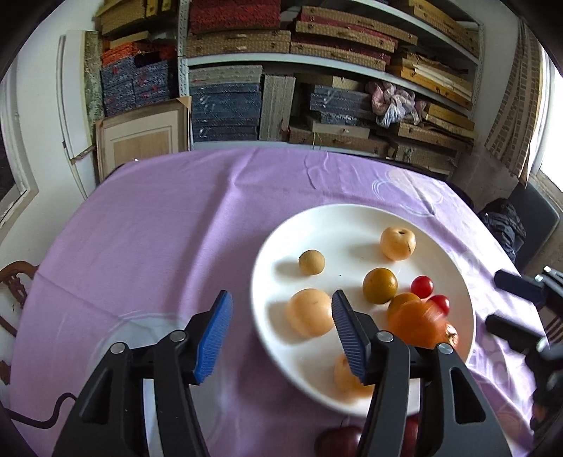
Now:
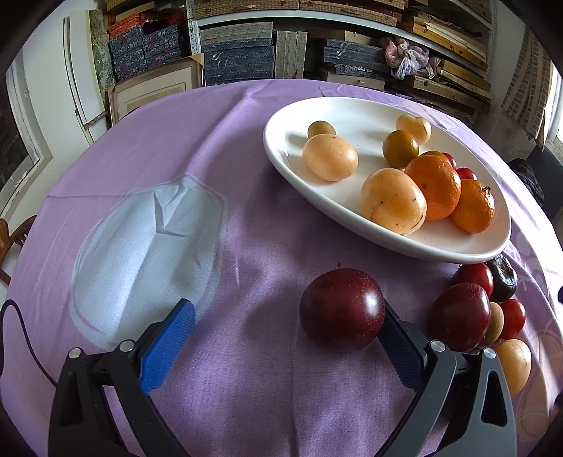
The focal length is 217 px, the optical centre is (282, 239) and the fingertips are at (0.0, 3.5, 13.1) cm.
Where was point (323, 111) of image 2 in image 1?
[311, 228]
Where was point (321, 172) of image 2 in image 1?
[300, 329]
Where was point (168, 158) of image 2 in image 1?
[157, 277]
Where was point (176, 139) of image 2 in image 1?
[163, 244]
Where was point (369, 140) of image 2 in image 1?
[352, 260]
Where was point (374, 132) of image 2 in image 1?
[358, 247]
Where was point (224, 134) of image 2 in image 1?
[210, 253]
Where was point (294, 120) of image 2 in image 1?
[282, 247]
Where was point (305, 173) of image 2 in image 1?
[285, 331]
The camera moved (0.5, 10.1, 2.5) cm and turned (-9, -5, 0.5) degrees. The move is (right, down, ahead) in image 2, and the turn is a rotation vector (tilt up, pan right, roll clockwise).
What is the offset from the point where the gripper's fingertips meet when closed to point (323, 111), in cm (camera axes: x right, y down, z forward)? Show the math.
In image 1: (311, 228)
Lens distortion: too large to triangulate
Depth ~ 22.6 cm
Right of the camera ~ 4.9 cm
Down from the camera ~ -15.4 cm
Offset = (right, down, depth) - fingertips = (4.9, -15.4, 22.6) - (0.0, 3.5, 13.1) = (4.9, -18.9, 9.5) cm
Would the fingertips close on that exact spot? no
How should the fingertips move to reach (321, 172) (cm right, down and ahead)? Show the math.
In image 1: (300, 329)
Lens distortion: too large to triangulate
Depth ~ 15.7 cm
Right of the camera ~ 3.0 cm
Down from the camera ~ -5.1 cm
Offset = (right, down, depth) - fingertips = (3.0, -5.1, 15.7) - (0.0, 3.5, 13.1) = (3.0, -8.6, 2.6) cm
Would the fingertips close on that exact spot? no
